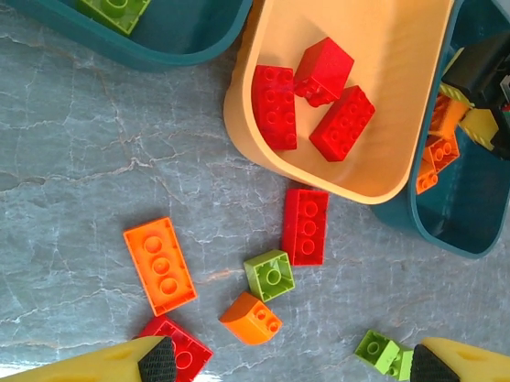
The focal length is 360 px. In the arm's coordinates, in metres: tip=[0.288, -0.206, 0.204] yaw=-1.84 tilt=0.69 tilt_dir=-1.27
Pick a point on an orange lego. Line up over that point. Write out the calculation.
Orange lego: at (153, 245)
Spot straight below the gripper: (142, 252)
Error right in the picture: about 0.008 m
Error up in the picture: about 0.005 m
Picture right, in the arm's axes = (cos(yaw), sin(yaw)) = (cos(-1.84), sin(-1.84)) = (-0.266, -0.964)
Picture up, in the arm's axes = (-sin(yaw), cos(yaw)) = (0.964, -0.266)
Move = error right * picture right + error up * picture up = 0.008 * (-0.266, -0.964) + 0.005 * (0.964, -0.266) = (0.003, -0.009) m
Goal = tip + move = (0.288, -0.206) + (0.003, -0.009) = (0.291, -0.215) m
Distance to move = sqrt(0.003^2 + (-0.009)^2) = 0.009 m
Already lined up (within 0.02 m)? 0.009 < 0.02, so yes
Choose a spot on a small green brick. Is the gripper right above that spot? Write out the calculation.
Small green brick: at (269, 274)
Spot straight below the gripper: (142, 252)
Error right in the picture: about 0.097 m
Error up in the picture: about -0.028 m
Picture right, in the arm's axes = (cos(yaw), sin(yaw)) = (cos(-1.84), sin(-1.84)) = (-0.266, -0.964)
Picture up, in the arm's axes = (-sin(yaw), cos(yaw)) = (0.964, -0.266)
Move = error right * picture right + error up * picture up = 0.097 * (-0.266, -0.964) + (-0.028) * (0.964, -0.266) = (-0.053, -0.086) m
Goal = tip + move = (0.288, -0.206) + (-0.053, -0.086) = (0.235, -0.292) m
Distance to move = sqrt((-0.053)^2 + (-0.086)^2) = 0.101 m
Lined up (within 0.02 m)? 0.101 >= 0.02, so no
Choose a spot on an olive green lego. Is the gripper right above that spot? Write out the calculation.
Olive green lego: at (119, 16)
Spot straight below the gripper: (142, 252)
Error right in the picture: about -0.008 m
Error up in the picture: about 0.149 m
Picture right, in the arm's axes = (cos(yaw), sin(yaw)) = (cos(-1.84), sin(-1.84)) = (-0.266, -0.964)
Picture up, in the arm's axes = (-sin(yaw), cos(yaw)) = (0.964, -0.266)
Move = error right * picture right + error up * picture up = -0.008 * (-0.266, -0.964) + 0.149 * (0.964, -0.266) = (0.146, -0.032) m
Goal = tip + move = (0.288, -0.206) + (0.146, -0.032) = (0.434, -0.238) m
Distance to move = sqrt(0.146^2 + (-0.032)^2) = 0.149 m
Lined up (within 0.02 m)? 0.149 >= 0.02, so no
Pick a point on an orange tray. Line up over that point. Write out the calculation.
Orange tray: at (391, 37)
Spot straight below the gripper: (142, 252)
Error right in the picture: about 0.240 m
Error up in the picture: about 0.188 m
Picture right, in the arm's axes = (cos(yaw), sin(yaw)) = (cos(-1.84), sin(-1.84)) = (-0.266, -0.964)
Picture up, in the arm's axes = (-sin(yaw), cos(yaw)) = (0.964, -0.266)
Move = error right * picture right + error up * picture up = 0.240 * (-0.266, -0.964) + 0.188 * (0.964, -0.266) = (0.117, -0.281) m
Goal = tip + move = (0.288, -0.206) + (0.117, -0.281) = (0.405, -0.487) m
Distance to move = sqrt(0.117^2 + (-0.281)^2) = 0.304 m
Already lined up (within 0.02 m)? 0.304 >= 0.02, so no
